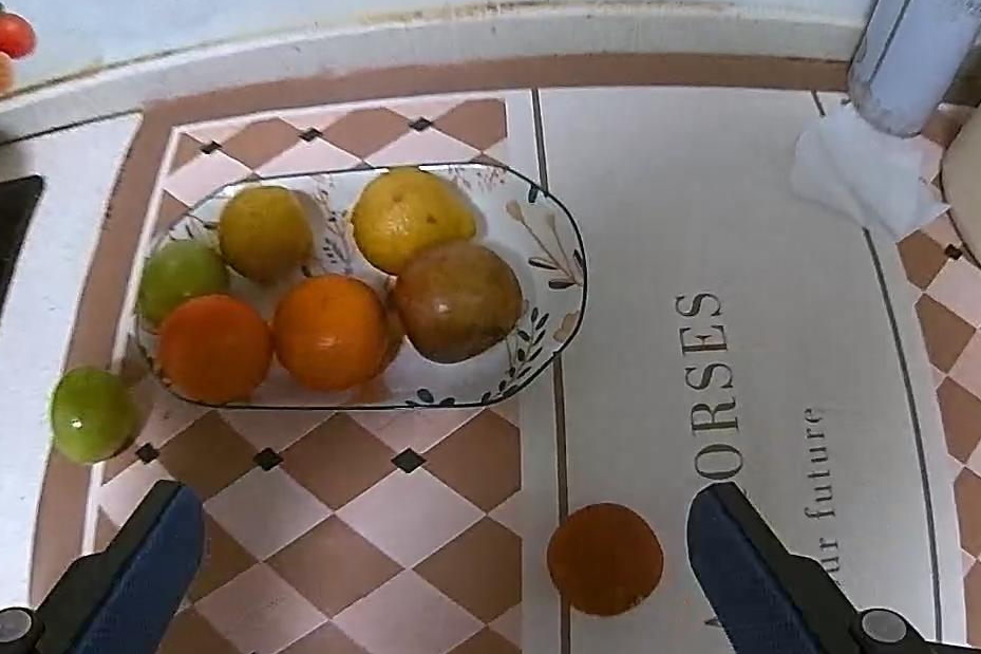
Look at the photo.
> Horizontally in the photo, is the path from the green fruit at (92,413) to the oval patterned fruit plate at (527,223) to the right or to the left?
Right
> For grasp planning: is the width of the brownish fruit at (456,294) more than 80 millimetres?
No
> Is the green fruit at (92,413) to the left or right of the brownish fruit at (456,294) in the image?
Left
